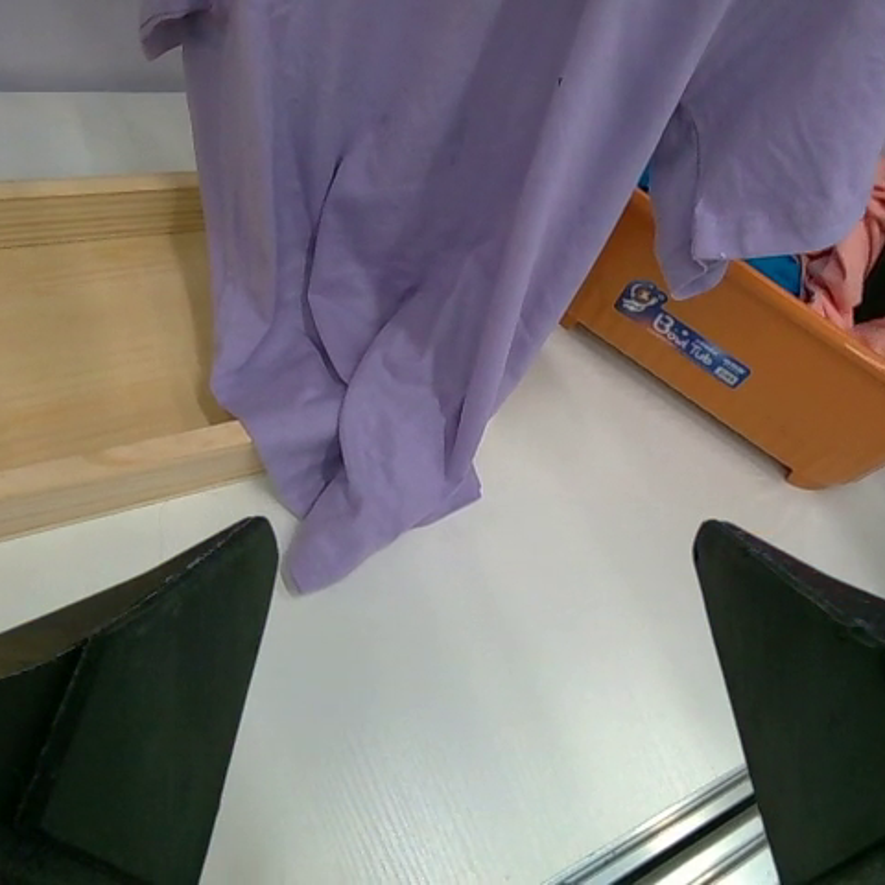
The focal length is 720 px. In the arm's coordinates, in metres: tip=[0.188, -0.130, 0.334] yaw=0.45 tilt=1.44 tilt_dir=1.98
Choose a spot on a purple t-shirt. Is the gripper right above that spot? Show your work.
Purple t-shirt: at (421, 166)
Going straight down, the gripper lands at: (323, 772)
Gap right in the picture ≈ -0.003 m
Gap up in the picture ≈ 0.313 m
Picture right, in the arm's axes = (cos(yaw), sin(yaw)) = (cos(0.45), sin(0.45)) = (0.900, 0.435)
Picture up, in the arm's axes = (-sin(yaw), cos(yaw)) = (-0.435, 0.900)
Move = gap right × picture right + gap up × picture up = -0.003 × (0.900, 0.435) + 0.313 × (-0.435, 0.900) = (-0.139, 0.280) m
Goal = tip + move = (0.188, -0.130) + (-0.139, 0.280) = (0.049, 0.150) m
Distance to move = √((-0.139)² + 0.280²) = 0.313 m
Lined up (within 0.02 m)? 0.313 ≥ 0.02, so no
